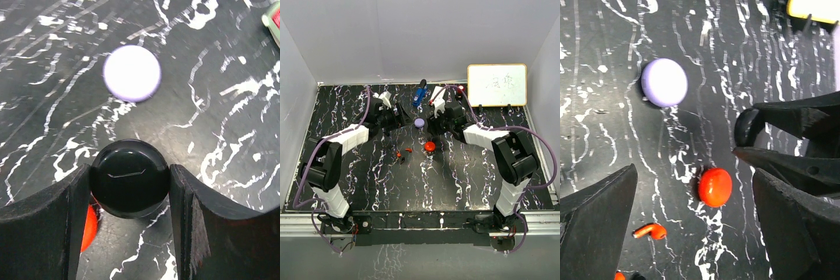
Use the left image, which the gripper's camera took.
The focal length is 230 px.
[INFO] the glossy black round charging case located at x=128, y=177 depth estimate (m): 0.132
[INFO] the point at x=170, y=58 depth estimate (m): 0.215
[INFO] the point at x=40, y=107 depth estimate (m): 0.217
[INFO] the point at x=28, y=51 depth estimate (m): 0.223
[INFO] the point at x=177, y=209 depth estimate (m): 0.125
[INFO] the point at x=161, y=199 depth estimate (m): 0.138
